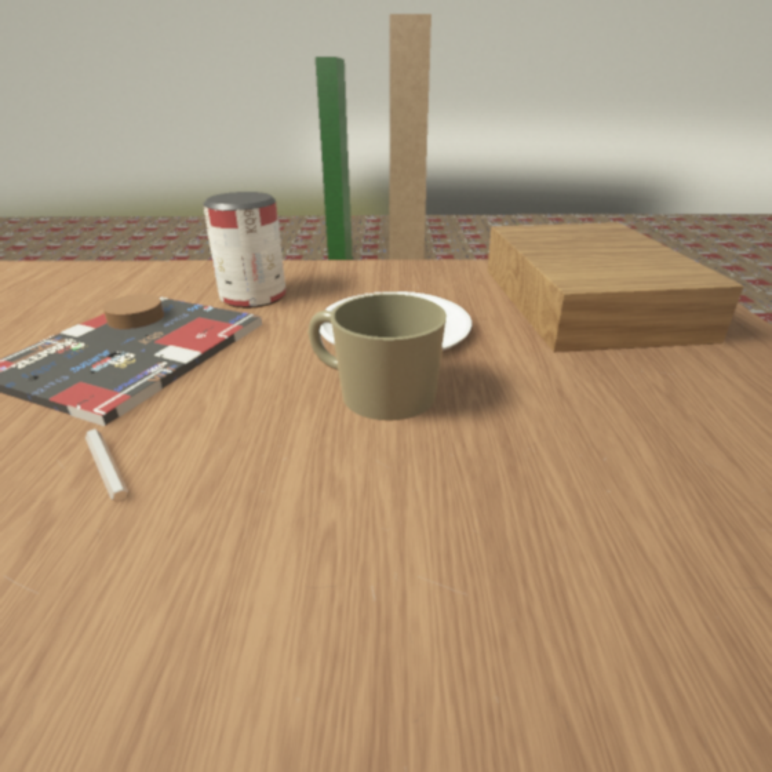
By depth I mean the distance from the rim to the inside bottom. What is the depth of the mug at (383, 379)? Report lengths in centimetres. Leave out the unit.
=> 6.6
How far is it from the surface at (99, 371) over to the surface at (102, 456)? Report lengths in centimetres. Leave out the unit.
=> 12.3
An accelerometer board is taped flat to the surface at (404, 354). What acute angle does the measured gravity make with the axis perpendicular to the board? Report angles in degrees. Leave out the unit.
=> 86
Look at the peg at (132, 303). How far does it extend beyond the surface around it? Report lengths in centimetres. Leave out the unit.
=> 1.6
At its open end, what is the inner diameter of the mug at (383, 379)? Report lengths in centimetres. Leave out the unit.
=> 8.0
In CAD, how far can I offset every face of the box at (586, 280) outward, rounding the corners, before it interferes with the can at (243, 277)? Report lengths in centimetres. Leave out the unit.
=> 25.2
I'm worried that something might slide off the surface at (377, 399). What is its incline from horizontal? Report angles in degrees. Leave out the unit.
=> 85
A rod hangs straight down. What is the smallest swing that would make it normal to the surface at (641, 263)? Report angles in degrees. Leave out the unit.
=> 0
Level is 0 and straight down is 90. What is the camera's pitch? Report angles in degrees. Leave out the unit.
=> 31
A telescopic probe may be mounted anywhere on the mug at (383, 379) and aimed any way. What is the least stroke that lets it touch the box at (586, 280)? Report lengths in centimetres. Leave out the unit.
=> 12.4
